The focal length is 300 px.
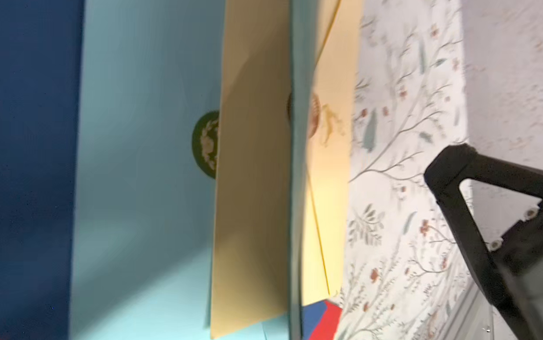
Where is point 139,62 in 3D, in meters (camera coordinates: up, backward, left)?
(0.034, -0.112, 0.045)

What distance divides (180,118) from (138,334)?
0.256ft

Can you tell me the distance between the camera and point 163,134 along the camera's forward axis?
11.6 centimetres

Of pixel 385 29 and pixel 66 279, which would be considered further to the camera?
pixel 385 29

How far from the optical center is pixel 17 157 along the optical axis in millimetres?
92

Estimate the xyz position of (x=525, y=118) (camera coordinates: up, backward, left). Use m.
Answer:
(0.061, -0.355, -0.326)

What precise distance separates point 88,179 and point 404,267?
9.65 inches

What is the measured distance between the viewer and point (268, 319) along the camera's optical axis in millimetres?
144

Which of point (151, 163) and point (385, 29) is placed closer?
point (151, 163)

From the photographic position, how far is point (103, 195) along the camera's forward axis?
0.343 feet

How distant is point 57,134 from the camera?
3.84 inches

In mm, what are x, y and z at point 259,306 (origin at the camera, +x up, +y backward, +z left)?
(-62, -138, 6)

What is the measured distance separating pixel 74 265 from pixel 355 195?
154 millimetres

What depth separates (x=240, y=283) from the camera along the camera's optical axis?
5.16 inches

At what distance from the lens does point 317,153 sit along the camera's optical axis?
167 millimetres

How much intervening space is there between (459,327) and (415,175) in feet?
0.826

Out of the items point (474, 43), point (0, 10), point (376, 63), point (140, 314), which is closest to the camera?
point (0, 10)

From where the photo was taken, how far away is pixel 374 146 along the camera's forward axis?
208 mm

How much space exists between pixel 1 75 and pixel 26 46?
0.010 metres

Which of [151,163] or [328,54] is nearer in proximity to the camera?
[151,163]

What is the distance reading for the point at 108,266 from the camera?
0.344ft

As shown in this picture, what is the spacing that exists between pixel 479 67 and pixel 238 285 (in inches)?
15.81

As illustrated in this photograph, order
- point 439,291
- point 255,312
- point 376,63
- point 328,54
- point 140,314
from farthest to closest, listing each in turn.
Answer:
1. point 439,291
2. point 376,63
3. point 328,54
4. point 255,312
5. point 140,314
